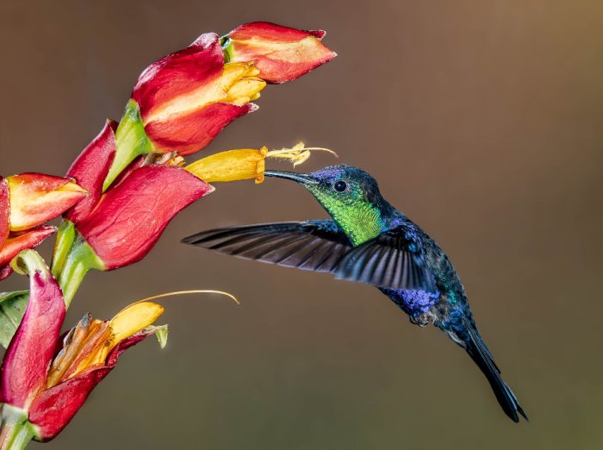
In this picture, how far from the camera is the hummingbird at <369, 258>? Tell me briefly.
Close to 32.8 cm.

In this picture, how far from the camera is the red flower at <118, 210>? Tell me briefly.
Close to 26.2 cm.

In this picture, how far from the camera is the yellow tubular flower at <246, 163>? Tell me briefly.
Close to 28.9 cm.

In this picture, how far from the camera is pixel <136, 204>? Tell me briefly.
Close to 26.2 cm.

In this picture, how far from the camera is pixel <52, 304>? Tell me briefly.
Close to 24.7 cm.

In this picture, how far from the camera is pixel <169, 114>? Tell me briefly.
Close to 26.9 cm.

